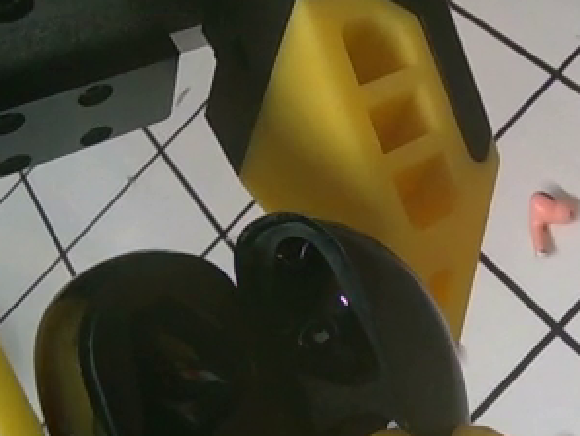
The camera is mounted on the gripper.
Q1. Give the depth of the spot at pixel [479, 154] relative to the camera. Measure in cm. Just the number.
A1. 12.1

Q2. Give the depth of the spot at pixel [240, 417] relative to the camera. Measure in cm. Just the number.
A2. 9.8

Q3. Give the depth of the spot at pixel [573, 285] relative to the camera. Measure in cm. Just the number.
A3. 34.9

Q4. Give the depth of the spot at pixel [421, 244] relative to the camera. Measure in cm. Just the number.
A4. 11.7

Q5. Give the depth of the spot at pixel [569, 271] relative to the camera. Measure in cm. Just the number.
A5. 35.3

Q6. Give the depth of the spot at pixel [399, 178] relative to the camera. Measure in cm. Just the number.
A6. 11.7

